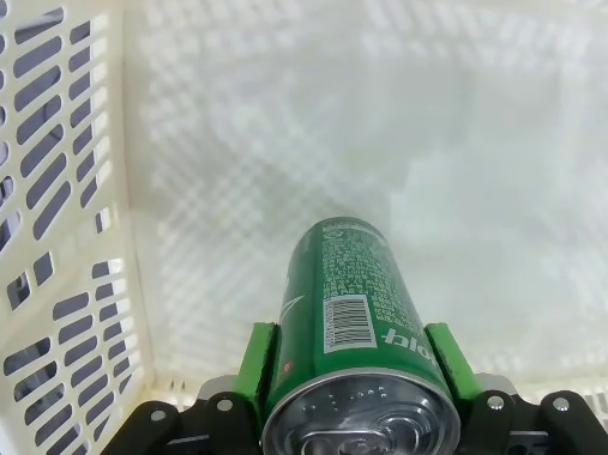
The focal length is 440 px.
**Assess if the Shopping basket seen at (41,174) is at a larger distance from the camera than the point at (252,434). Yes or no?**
Yes

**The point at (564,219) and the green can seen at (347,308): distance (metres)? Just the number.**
0.16

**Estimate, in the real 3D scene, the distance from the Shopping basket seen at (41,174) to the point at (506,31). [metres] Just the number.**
0.21

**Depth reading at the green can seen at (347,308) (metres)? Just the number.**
0.12

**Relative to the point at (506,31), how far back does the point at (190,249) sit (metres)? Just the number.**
0.05

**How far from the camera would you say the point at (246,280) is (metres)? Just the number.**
0.23

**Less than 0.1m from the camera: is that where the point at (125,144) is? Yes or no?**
No

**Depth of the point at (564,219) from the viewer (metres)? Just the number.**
0.21

